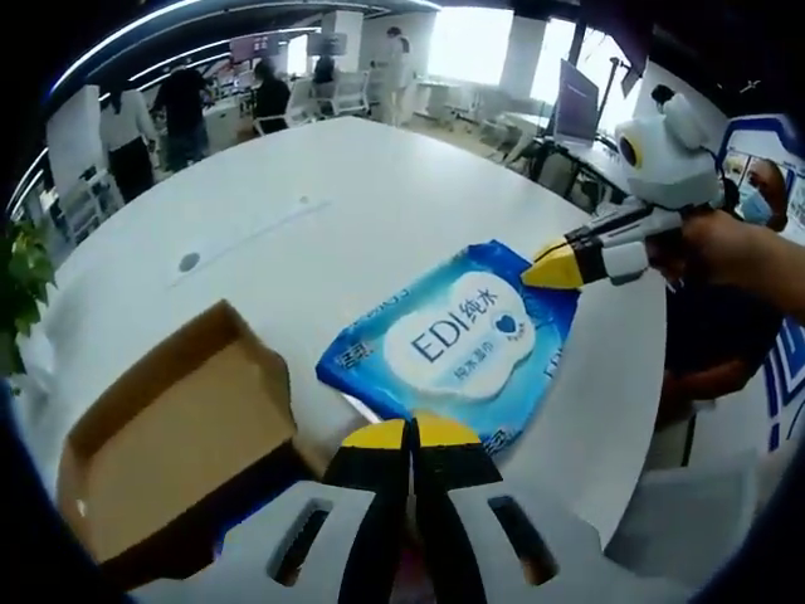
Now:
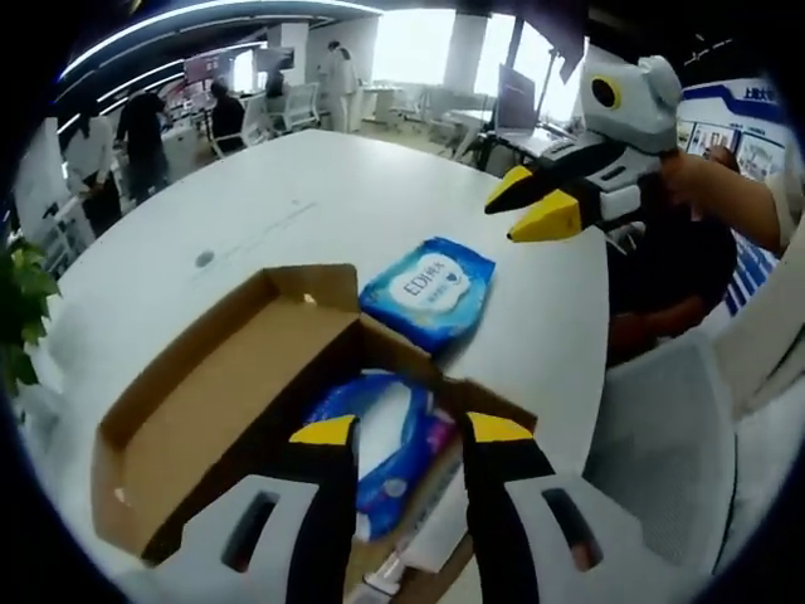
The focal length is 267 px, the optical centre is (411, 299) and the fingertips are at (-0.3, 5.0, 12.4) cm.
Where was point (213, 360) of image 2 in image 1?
[163, 402]
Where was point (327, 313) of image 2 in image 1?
[270, 407]
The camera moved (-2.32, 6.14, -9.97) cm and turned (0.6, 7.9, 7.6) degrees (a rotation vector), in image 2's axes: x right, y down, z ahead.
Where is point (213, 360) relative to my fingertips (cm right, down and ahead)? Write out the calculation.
Same point in image 1: (163, 402)
Lens distortion: too large to triangulate
Depth by eye ≈ 21.1 cm
Right of the camera ≈ -20.3 cm
Down from the camera ≈ 6.2 cm
Offset = (right, down, depth) - fingertips = (-20.3, 6.2, 21.1) - (-0.3, 5.0, 12.4) = (-20.0, 1.2, 8.7) cm
Between the fingers? no
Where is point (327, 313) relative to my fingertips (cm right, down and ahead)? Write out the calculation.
Same point in image 1: (270, 407)
Lens distortion: too large to triangulate
Depth by eye ≈ 21.5 cm
Right of the camera ≈ -7.1 cm
Down from the camera ≈ 1.2 cm
Offset = (right, down, depth) - fingertips = (-7.1, 1.2, 21.5) - (-0.3, 5.0, 12.4) = (-6.8, -3.8, 9.1) cm
Between the fingers? no
